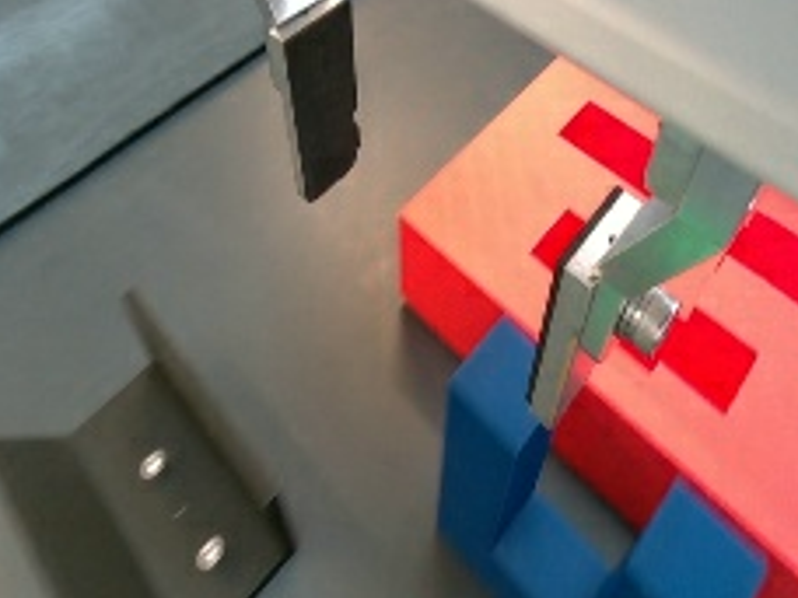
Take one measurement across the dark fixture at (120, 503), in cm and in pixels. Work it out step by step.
Physical span ~ 9.2 cm
Edges: (33, 547), (237, 445)
Apparent span = sqrt((237 - 33)**2 + (547 - 445)**2) = 228 px
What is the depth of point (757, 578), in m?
0.15
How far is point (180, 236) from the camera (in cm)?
35.6
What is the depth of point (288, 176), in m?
0.38
